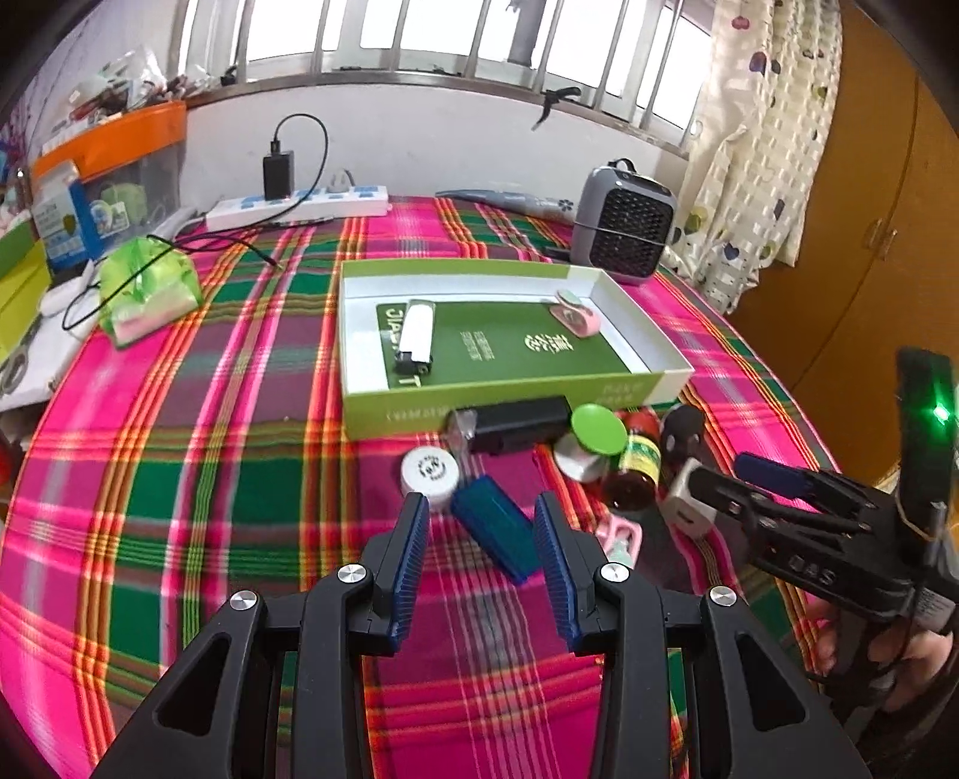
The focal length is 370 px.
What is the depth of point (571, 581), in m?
0.08
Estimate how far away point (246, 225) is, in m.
0.37
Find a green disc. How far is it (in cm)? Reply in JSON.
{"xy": [597, 428], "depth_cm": 19.0}
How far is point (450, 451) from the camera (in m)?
0.20
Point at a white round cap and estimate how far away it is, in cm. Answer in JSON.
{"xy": [431, 471], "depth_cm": 16.7}
